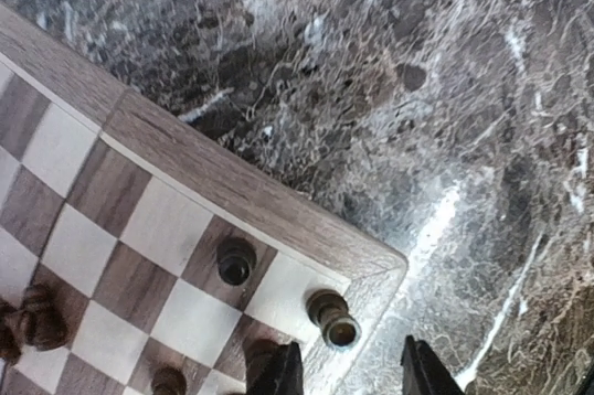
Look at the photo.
the small pawn at pixel x=168, y=382 horizontal side vs hand:
Left
lateral move to align with the tiny dark brown chessman at pixel x=42, y=327:
Left 0.13 meters
the tiny dark brown chessman at pixel x=42, y=327 vertical misalignment, end effector frame:
Down 0.02 meters
the small pawn at pixel x=168, y=382 vertical displacement from TCP boresight, wrist camera:
Down 0.05 meters
